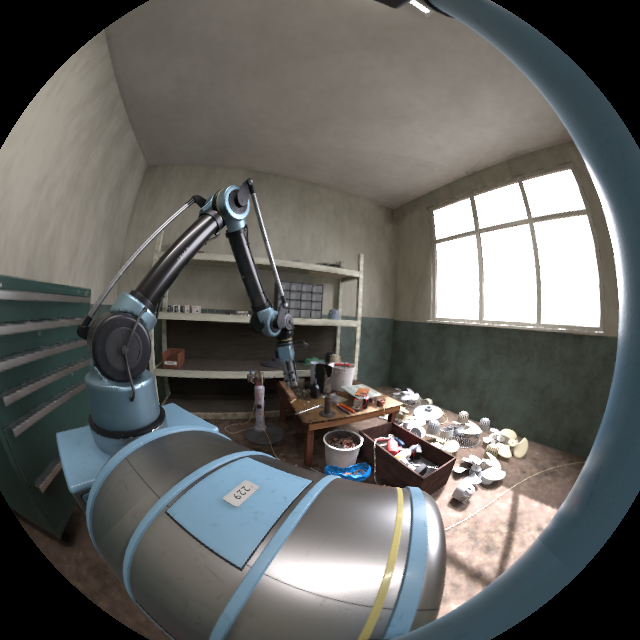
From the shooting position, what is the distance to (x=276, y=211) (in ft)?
6.795

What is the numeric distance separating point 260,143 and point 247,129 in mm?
222

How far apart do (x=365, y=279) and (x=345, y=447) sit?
6.308ft

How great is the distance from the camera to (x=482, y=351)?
1.565m

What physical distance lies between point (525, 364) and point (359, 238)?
220.4cm

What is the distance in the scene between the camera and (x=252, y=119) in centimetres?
117.1

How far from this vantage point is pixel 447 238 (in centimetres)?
196.1

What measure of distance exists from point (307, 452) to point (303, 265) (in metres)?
1.382

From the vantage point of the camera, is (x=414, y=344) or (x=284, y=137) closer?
(x=284, y=137)

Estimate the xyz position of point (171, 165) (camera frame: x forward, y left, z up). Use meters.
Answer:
(1.549, 1.603, 1.668)

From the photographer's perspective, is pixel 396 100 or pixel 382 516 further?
pixel 396 100

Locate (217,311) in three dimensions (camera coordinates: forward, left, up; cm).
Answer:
(189.8, 96.3, 8.0)

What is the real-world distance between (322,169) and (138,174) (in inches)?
78.06

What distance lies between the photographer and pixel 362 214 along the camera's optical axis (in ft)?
8.174

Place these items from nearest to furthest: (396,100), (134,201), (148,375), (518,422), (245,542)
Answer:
(245,542), (148,375), (396,100), (518,422), (134,201)

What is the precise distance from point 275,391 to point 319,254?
59.88 inches

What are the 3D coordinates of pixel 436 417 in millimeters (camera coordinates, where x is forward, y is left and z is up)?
(1576, -1008, -844)

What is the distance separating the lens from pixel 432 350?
6.959ft

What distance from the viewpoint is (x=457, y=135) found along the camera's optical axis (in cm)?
108.0

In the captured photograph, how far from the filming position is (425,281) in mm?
2247

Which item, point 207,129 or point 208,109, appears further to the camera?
point 207,129

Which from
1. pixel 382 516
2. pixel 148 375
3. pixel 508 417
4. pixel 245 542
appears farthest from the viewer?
pixel 508 417

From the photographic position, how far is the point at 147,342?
33.4cm
